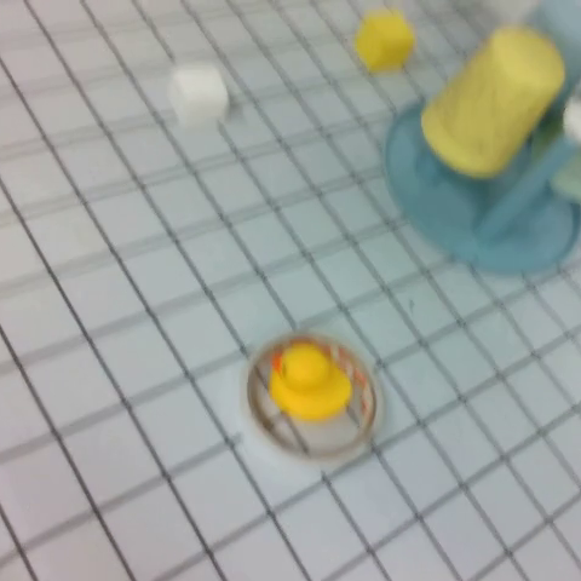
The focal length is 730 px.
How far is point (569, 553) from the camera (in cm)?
48.4
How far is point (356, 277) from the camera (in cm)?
52.8
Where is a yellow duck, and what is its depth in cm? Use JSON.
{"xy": [309, 387], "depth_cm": 43.5}
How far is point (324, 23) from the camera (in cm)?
65.5
